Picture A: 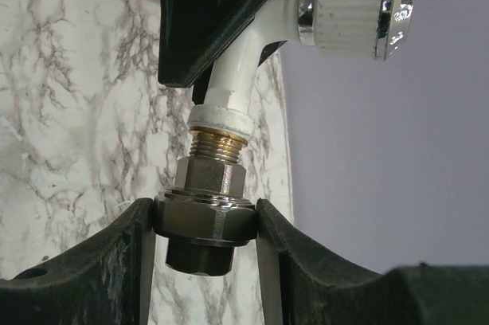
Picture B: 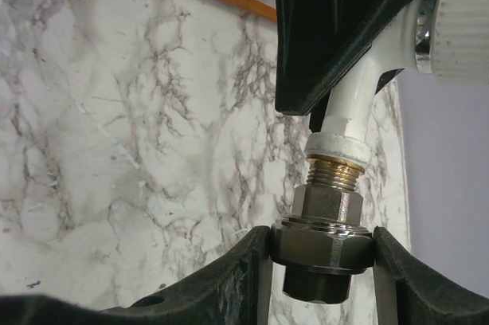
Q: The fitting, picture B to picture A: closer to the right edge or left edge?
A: left edge
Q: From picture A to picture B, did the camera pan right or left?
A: left
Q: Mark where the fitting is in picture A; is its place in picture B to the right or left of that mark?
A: right
